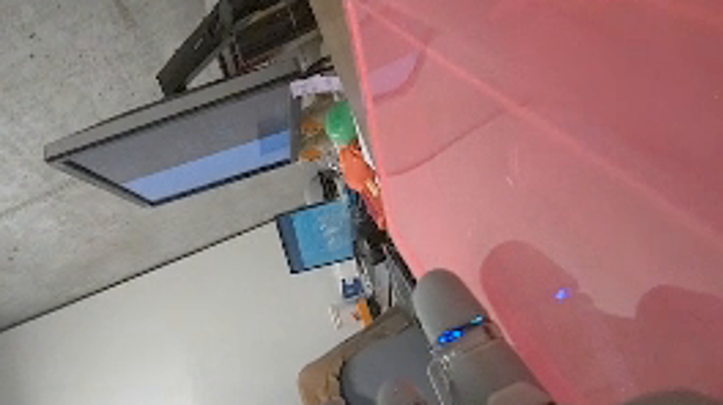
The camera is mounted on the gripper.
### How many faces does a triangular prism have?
Five faces

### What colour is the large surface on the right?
Pinkish red

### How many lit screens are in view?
There are two lit screens.

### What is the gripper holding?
Nothing that can be seen

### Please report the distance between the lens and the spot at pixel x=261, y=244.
~2.52 meters

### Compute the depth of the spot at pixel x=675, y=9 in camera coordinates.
~0.11 meters

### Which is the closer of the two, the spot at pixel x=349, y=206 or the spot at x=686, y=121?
The spot at x=686, y=121

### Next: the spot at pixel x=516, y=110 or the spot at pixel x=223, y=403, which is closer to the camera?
The spot at pixel x=516, y=110

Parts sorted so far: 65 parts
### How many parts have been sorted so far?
So far, 65 parts have been sorted.

